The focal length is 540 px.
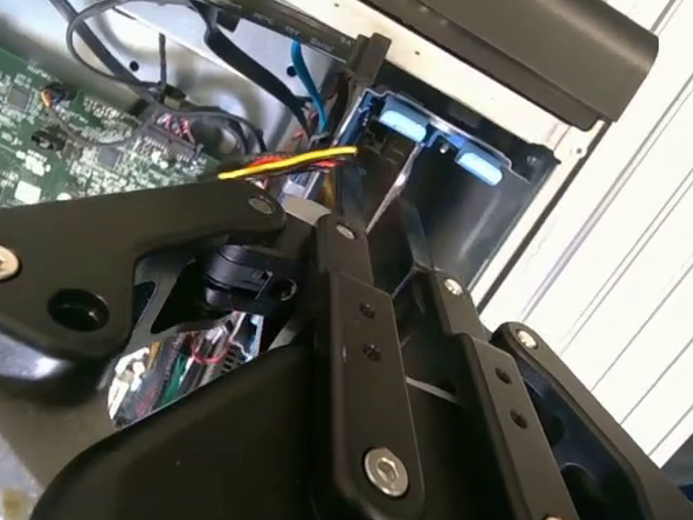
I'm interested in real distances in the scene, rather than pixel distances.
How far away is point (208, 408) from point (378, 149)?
138 millimetres

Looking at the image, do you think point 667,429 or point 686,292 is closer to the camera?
point 686,292

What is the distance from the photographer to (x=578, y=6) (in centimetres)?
16.3

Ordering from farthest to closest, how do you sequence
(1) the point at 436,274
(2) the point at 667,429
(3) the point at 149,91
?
(2) the point at 667,429 > (3) the point at 149,91 > (1) the point at 436,274

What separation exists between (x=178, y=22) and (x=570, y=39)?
0.157 meters

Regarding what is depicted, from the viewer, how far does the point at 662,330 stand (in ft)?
1.303

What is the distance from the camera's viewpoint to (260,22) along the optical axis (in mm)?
146

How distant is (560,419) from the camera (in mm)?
102

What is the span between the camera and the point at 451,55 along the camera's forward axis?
0.164 m

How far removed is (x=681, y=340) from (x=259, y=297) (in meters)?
0.398

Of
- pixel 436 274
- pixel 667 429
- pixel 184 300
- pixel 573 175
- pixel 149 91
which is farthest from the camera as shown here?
pixel 667 429

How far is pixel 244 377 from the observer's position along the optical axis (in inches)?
3.09

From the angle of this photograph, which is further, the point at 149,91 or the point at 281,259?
the point at 149,91

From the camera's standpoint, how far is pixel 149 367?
0.306 metres

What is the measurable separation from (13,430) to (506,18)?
0.161m

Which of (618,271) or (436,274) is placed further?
(618,271)

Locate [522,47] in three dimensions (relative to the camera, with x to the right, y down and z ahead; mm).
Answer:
(54, -66, 163)

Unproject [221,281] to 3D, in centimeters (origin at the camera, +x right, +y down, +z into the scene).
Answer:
(-2.4, 0.4, 10.5)

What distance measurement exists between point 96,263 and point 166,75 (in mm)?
274

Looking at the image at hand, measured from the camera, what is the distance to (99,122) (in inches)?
12.54

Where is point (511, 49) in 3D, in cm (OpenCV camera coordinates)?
(5.1, -6.5, 16.3)

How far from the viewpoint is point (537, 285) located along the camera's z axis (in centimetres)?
38.4
